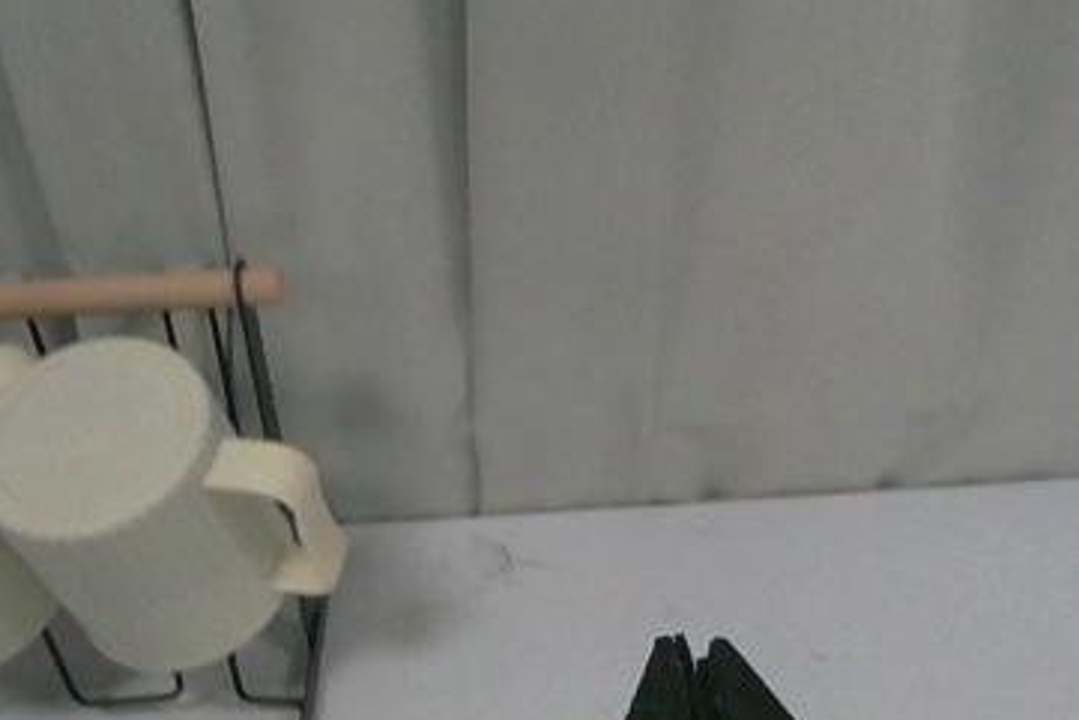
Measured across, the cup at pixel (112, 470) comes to 7 centimeters.
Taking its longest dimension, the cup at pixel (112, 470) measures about 12 centimeters.
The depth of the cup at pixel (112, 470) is 35 centimeters.
